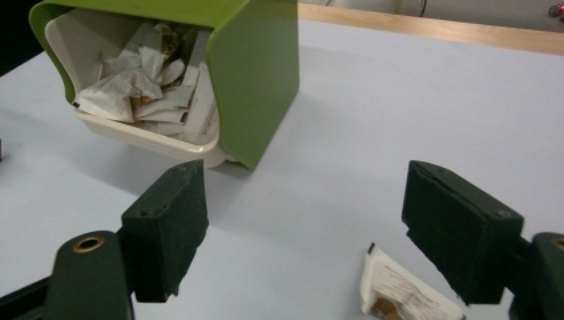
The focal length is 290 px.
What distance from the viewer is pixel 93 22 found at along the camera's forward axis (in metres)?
0.22

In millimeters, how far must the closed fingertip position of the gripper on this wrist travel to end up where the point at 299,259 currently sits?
109

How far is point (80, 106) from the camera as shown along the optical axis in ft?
0.72

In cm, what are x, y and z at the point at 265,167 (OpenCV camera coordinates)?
(-1.4, 0.7, 25.4)

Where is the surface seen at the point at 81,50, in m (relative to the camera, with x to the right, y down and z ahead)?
(-0.150, -0.082, 0.216)

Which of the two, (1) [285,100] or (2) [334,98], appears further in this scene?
(2) [334,98]

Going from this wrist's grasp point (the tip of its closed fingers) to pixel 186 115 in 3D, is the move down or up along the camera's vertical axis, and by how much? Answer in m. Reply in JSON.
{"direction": "up", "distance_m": 0.041}

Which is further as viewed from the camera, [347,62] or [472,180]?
[347,62]

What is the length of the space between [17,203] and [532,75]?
51.2cm

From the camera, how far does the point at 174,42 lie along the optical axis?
0.783ft

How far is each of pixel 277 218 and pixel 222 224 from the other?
4.2 centimetres

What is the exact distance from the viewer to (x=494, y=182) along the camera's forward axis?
227 mm

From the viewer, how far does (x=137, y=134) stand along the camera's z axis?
201 millimetres

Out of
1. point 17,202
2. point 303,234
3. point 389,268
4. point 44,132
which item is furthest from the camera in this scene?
point 44,132

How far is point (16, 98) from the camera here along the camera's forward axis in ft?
1.14

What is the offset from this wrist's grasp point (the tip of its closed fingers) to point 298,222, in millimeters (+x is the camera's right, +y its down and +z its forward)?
(4, 41, 107)

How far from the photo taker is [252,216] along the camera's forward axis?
22.5 cm

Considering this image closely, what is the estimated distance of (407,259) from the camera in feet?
0.64

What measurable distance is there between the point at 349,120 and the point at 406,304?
0.17 m

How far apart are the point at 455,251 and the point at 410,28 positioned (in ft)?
1.38

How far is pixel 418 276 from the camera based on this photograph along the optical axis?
0.19m

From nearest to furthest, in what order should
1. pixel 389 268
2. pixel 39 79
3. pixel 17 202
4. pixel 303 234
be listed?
pixel 389 268
pixel 303 234
pixel 17 202
pixel 39 79

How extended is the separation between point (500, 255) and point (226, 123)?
5.96 inches

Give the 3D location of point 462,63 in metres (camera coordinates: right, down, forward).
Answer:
(0.204, -0.109, 0.324)

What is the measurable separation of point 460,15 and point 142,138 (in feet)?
5.30

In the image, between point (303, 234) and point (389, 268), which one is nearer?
point (389, 268)

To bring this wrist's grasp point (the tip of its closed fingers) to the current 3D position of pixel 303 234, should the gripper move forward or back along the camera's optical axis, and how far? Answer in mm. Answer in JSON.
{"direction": "forward", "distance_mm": 101}
